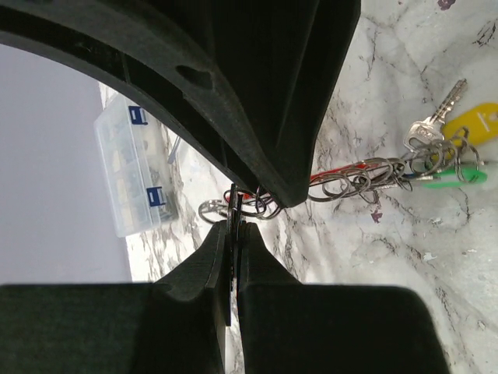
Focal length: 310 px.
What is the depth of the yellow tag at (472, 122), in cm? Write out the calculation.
Physical size ≈ 2.2 cm
Endpoints: (467, 112), (482, 143)
Size in pixels = √((482 - 467)² + (143 - 112)²) = 34 px
Depth = focal length · physical size / size in pixels = 310 · 2.2 / 34 = 20.1 cm
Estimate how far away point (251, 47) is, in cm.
8.9
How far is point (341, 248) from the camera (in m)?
0.27
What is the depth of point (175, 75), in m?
0.07
